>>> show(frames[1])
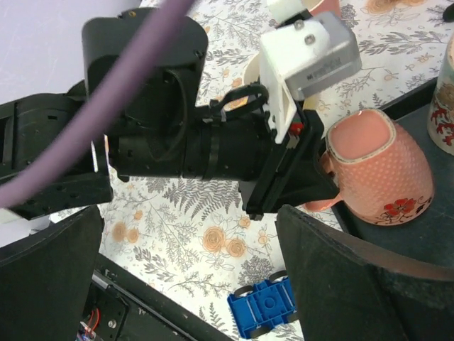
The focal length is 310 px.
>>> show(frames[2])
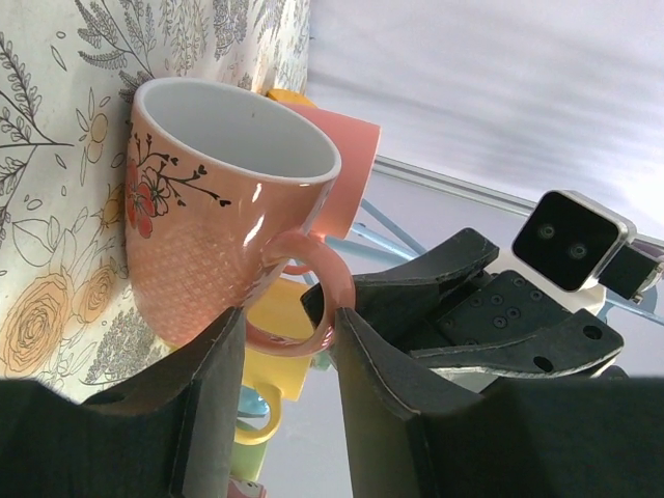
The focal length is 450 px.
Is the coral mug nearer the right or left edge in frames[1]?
right
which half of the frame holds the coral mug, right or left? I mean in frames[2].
left
